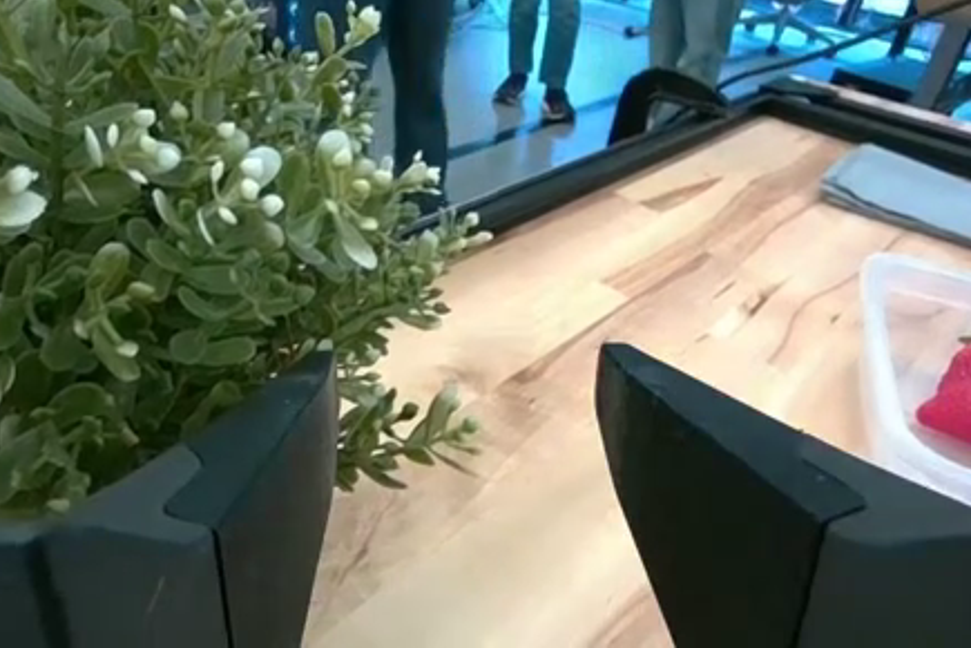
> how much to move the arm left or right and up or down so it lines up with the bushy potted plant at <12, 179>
54 mm left / 35 mm up
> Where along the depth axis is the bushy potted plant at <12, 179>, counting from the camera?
81 mm
